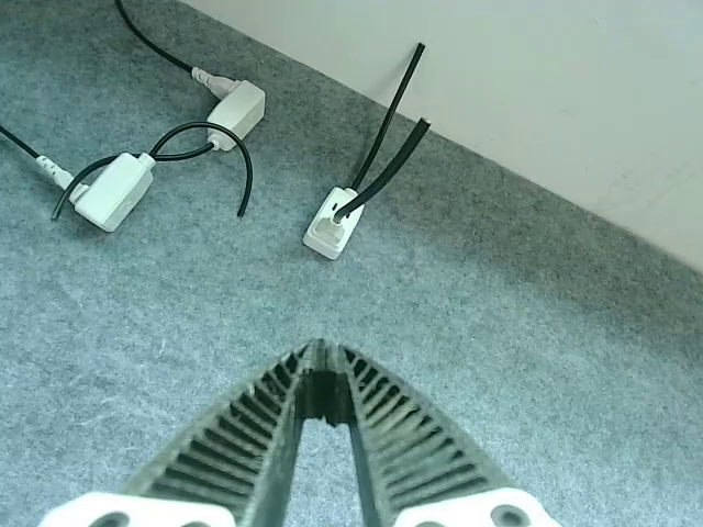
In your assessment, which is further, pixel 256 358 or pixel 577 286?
pixel 577 286

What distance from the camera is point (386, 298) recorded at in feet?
1.266

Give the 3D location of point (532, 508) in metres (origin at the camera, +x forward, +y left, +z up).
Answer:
(0.077, -0.026, -0.038)

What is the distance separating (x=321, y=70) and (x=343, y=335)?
0.225 meters

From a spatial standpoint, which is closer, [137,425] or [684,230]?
[137,425]

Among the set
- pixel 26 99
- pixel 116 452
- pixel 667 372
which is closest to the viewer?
pixel 116 452

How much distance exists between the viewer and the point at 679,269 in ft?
1.582

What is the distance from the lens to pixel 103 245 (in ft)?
1.118

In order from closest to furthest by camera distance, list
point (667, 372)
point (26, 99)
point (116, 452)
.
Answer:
point (116, 452) → point (26, 99) → point (667, 372)

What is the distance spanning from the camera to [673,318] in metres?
0.458

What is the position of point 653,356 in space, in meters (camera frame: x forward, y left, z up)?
(0.436, -0.252, -0.080)

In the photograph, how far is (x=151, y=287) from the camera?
33.9 centimetres

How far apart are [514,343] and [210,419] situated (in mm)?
343

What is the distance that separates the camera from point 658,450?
1.323 ft

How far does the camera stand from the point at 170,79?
405mm

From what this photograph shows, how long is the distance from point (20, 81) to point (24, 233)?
0.413 feet

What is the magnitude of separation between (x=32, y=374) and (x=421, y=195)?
0.309 m

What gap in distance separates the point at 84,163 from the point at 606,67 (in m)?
0.371

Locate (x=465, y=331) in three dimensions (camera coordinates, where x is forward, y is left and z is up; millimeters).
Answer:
(394, -79, -53)

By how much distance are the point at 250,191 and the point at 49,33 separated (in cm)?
20.4

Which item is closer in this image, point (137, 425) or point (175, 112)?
point (137, 425)

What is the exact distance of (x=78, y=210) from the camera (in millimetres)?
320

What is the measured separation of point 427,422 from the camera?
101 millimetres
